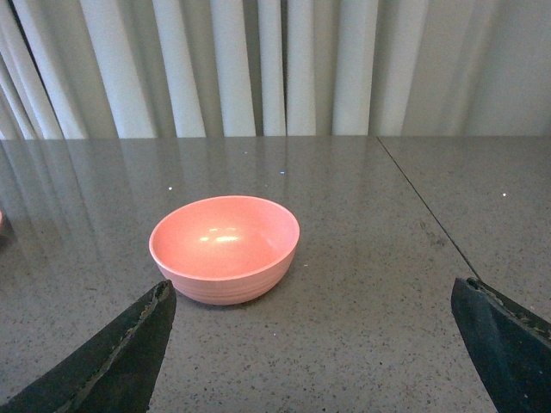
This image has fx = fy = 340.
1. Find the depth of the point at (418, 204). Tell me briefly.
Approximately 454 millimetres.
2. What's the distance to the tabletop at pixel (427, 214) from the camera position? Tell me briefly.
Looks like 429 millimetres.
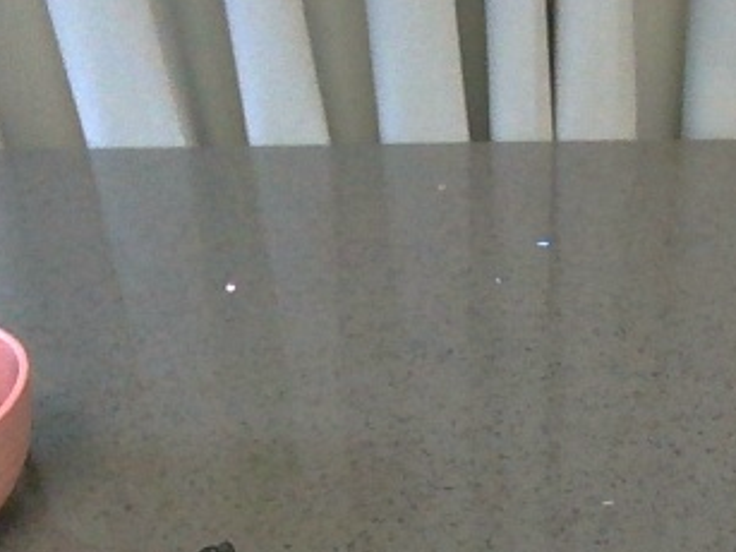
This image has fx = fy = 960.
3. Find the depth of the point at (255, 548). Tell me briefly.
Approximately 332 millimetres.
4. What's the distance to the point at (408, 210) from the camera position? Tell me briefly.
Looks like 607 millimetres.
